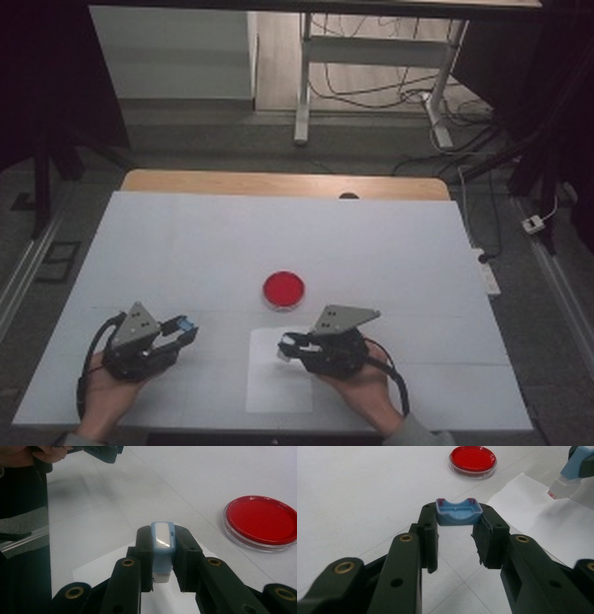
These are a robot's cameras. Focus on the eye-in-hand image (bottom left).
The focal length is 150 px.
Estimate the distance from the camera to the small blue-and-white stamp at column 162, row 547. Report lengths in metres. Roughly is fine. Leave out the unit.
0.09
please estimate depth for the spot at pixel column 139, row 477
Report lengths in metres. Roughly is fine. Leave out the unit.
0.29
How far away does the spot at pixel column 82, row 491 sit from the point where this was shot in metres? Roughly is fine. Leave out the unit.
0.28
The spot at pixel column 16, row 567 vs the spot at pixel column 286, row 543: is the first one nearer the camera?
no
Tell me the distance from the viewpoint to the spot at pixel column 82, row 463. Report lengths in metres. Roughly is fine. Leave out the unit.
0.35
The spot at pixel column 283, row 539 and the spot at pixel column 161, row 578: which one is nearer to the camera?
spot at pixel column 161, row 578
